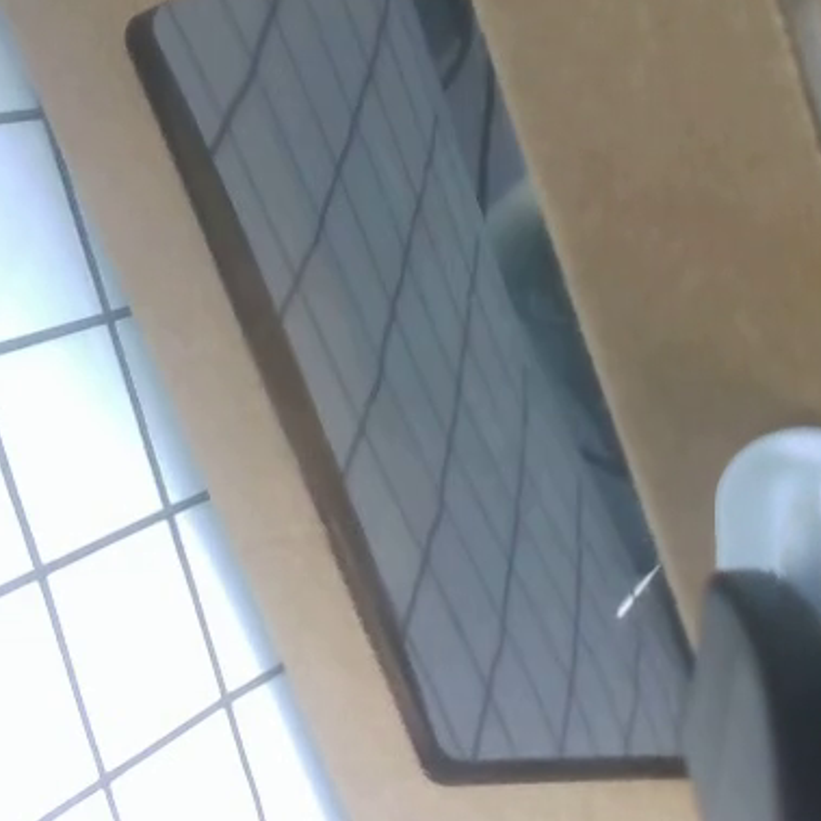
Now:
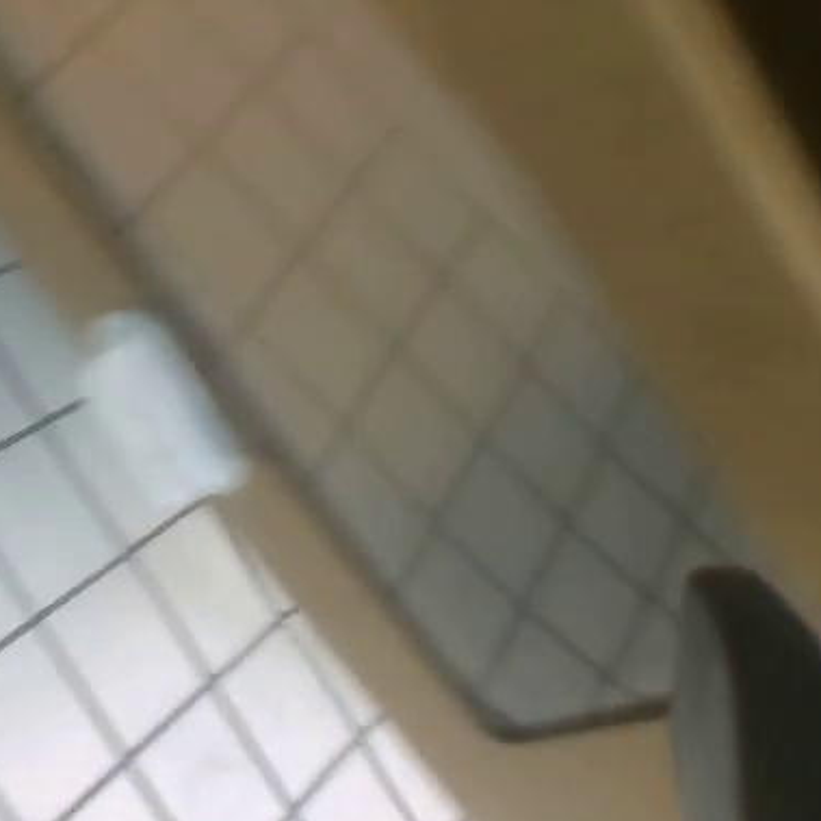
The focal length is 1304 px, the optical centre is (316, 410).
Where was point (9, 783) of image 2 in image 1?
out of view
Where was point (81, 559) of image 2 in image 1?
[57, 769]
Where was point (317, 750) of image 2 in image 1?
out of view
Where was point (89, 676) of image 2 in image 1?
out of view
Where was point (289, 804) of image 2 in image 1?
out of view
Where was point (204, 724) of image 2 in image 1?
out of view
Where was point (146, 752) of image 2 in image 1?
out of view
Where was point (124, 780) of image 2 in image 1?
out of view
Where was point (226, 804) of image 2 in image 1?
out of view
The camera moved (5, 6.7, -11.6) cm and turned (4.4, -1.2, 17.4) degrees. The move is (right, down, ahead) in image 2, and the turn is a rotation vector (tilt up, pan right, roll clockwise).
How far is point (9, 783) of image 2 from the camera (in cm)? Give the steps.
Match in image 1: out of view, so can't triangulate
Depth ~ 35.1 cm
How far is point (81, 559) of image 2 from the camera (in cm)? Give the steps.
Match in image 1: (57, 769)
Lens distortion: small
With the camera's turn undone = (57, 769) rotated by (-4.4, 1.2, -17.4) degrees = (215, 936)
Shift in y = 936 - 559 = 377 px
Pixels from centre = 936 - 410 = 526 px
Depth = (focal length * move down - pixels from centre * move ahead) / shift = (1304 * 6.7 - 526 * (-11.6)) / 377 = (8736.8 - (-6101.6)) / 377 = 14838.4 / 377 = 39.4 cm
